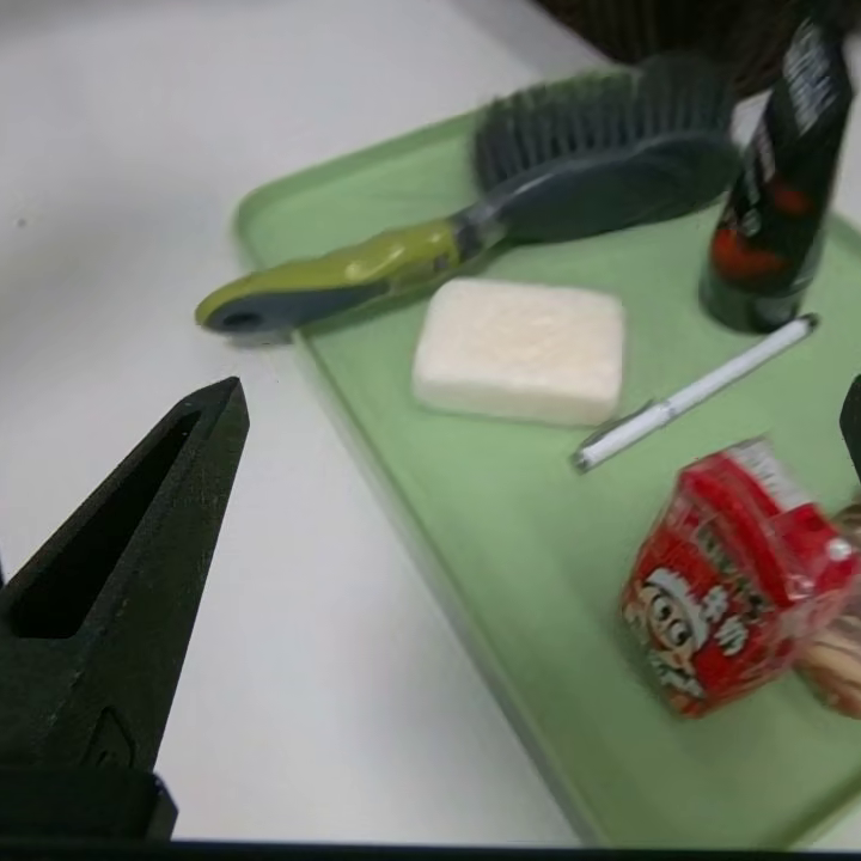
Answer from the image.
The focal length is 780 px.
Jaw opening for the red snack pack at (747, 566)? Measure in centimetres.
5.3 cm, roughly.
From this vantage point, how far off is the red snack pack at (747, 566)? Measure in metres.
Looks like 0.195 m.
